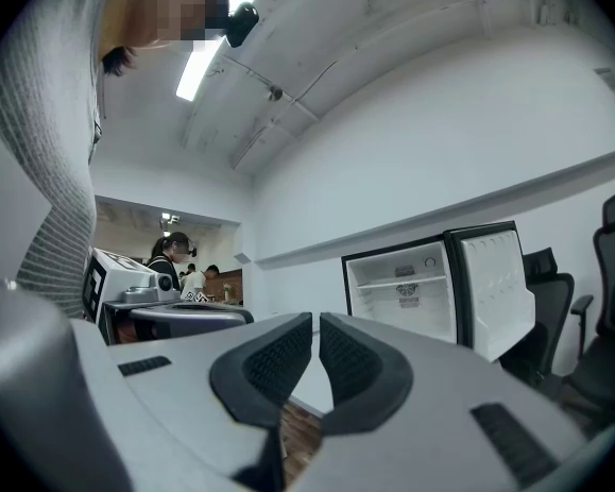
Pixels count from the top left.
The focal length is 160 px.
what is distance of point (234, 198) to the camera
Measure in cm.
277.5 cm, roughly.
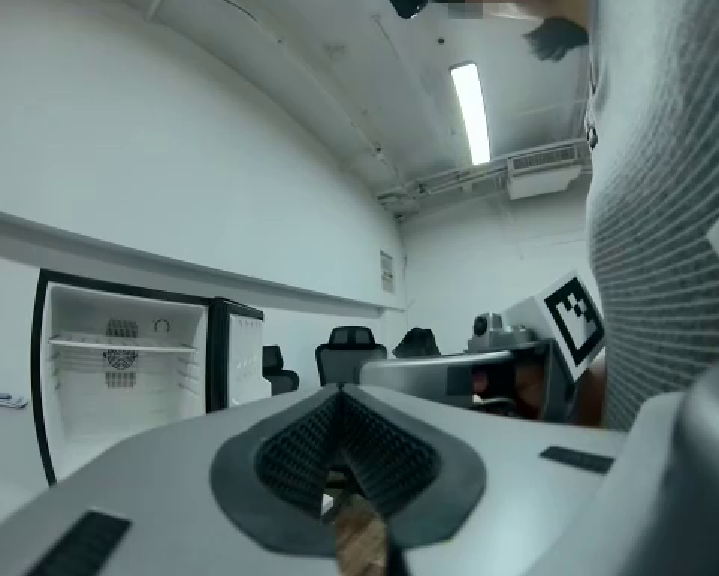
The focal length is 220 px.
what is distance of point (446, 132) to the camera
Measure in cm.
237.9 cm, roughly.
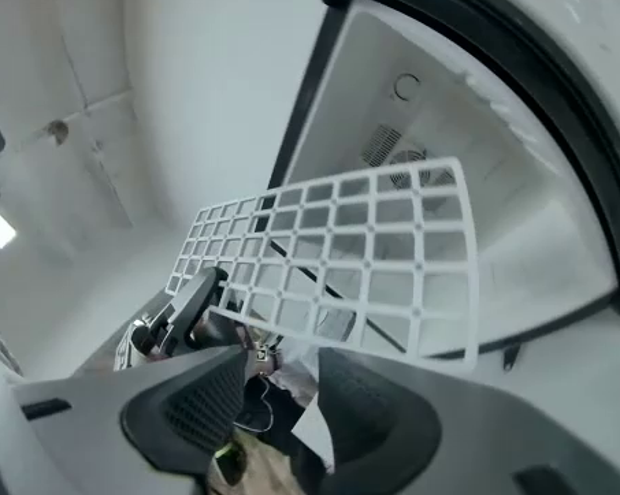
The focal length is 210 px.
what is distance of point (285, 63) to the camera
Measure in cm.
72.6 cm, roughly.
